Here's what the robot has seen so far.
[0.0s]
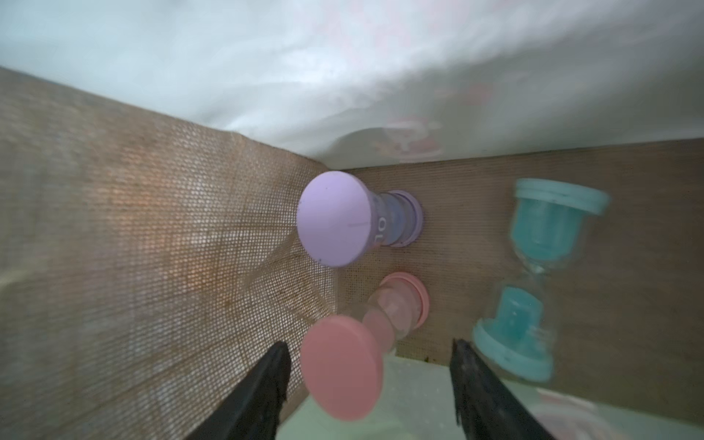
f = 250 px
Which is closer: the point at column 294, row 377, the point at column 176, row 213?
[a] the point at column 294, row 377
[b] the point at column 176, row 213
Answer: b
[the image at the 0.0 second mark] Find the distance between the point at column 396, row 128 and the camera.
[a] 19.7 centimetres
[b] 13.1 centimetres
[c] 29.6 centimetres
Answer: b
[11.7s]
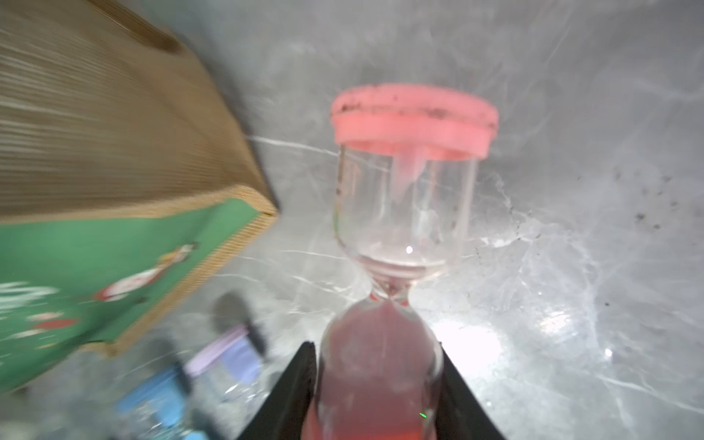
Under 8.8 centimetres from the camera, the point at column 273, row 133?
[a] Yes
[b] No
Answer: b
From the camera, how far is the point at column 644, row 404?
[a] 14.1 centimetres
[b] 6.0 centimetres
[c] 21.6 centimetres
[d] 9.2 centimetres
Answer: a
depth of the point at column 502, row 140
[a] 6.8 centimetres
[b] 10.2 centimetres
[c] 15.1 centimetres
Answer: c
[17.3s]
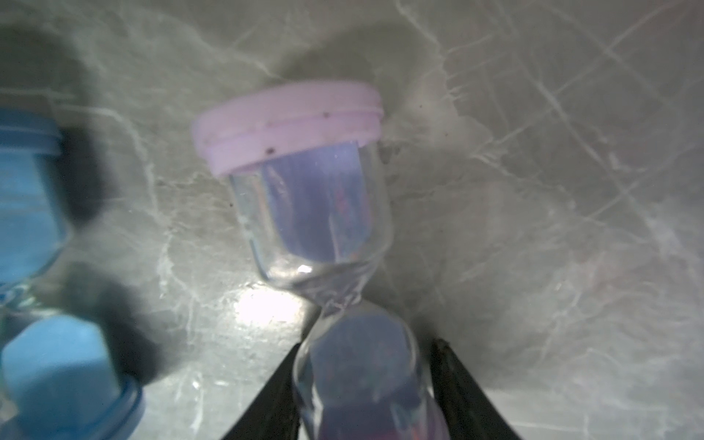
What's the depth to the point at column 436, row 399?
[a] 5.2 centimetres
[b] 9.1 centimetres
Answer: b
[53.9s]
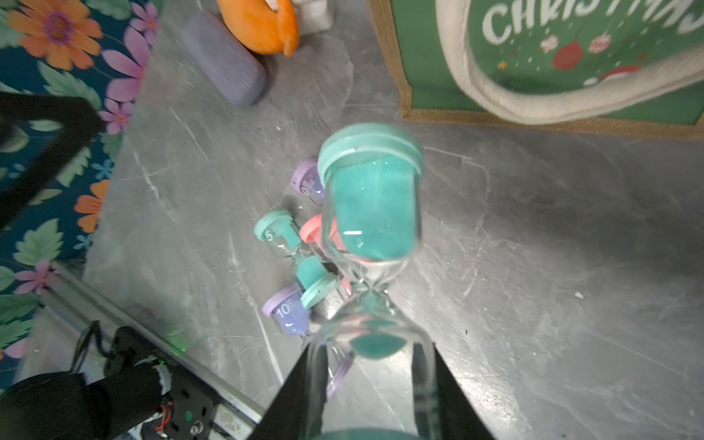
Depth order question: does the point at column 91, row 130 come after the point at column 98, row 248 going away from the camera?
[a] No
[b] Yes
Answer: a
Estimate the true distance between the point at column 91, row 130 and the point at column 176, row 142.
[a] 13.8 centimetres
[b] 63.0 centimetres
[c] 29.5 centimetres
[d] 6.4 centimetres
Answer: c
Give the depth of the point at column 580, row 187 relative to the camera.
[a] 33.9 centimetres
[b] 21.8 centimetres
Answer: b
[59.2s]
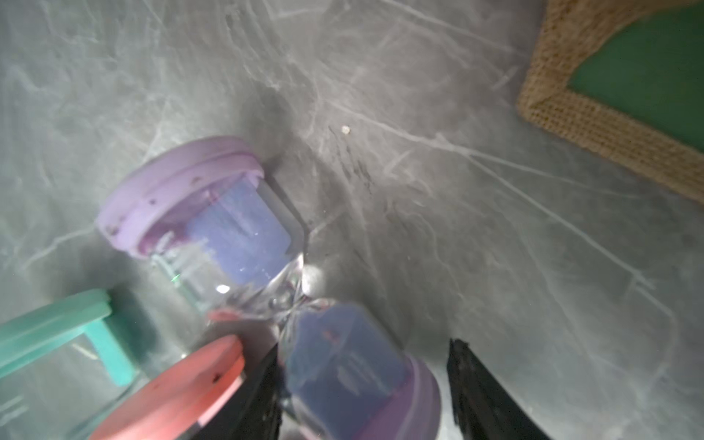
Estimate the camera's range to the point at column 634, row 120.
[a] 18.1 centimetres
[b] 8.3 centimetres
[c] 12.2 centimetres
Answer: b
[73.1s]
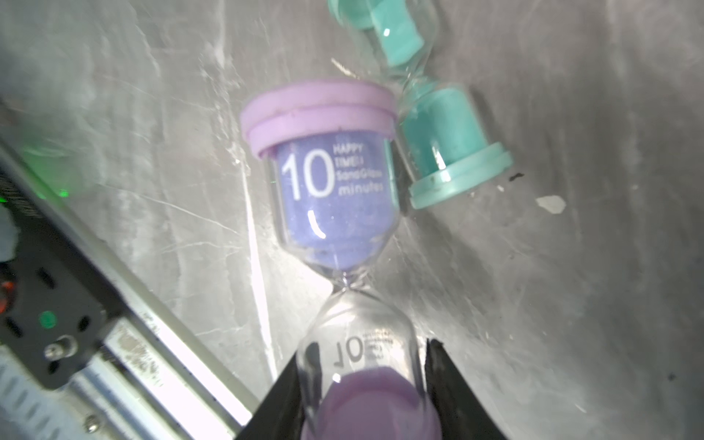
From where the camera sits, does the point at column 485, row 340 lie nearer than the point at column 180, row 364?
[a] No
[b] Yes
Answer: b
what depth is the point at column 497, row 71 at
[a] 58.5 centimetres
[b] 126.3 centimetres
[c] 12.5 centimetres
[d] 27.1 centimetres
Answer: c
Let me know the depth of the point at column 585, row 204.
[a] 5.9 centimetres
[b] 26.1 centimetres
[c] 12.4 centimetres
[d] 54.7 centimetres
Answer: c
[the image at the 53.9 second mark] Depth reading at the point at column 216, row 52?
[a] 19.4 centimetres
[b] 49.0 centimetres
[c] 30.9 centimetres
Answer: c
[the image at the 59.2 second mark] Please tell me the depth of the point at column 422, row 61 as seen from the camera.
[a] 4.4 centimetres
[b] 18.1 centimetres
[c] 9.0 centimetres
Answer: c
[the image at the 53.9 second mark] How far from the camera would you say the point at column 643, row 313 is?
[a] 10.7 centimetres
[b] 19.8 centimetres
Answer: b
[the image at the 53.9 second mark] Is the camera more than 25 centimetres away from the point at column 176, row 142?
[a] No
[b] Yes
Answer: b
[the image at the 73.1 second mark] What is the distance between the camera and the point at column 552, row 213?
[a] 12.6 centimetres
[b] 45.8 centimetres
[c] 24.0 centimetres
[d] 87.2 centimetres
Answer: a
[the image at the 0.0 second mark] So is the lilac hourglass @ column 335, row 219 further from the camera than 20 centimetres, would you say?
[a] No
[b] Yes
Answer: a
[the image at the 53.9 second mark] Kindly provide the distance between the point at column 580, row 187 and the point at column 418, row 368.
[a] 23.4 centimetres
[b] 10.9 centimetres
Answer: a
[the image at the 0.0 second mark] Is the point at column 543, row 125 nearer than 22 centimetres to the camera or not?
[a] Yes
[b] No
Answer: a
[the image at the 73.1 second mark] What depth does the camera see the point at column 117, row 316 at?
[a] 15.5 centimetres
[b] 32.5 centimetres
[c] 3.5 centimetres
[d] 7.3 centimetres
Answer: a
